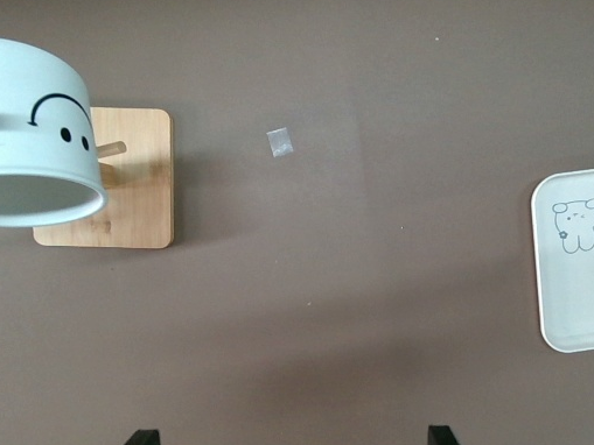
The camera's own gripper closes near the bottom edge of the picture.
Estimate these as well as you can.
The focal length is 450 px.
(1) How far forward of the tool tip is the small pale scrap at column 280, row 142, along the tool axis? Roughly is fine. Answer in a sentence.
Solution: The approach depth from the fingertips to the small pale scrap at column 280, row 142 is about 38 cm.
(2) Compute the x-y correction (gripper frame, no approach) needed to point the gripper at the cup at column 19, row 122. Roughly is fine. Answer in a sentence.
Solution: Aligning the claw with the cup at column 19, row 122 in gripper coordinates takes 16 cm to the left and 13 cm up.
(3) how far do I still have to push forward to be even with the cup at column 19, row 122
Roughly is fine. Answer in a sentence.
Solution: The forward offset of the cup at column 19, row 122 from the gripper's fingertips along the approach axis is 10 cm.
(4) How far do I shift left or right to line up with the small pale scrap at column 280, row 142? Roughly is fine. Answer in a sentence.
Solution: Measured left/right from the fingertips, the small pale scrap at column 280, row 142 sits 4 cm to the left.
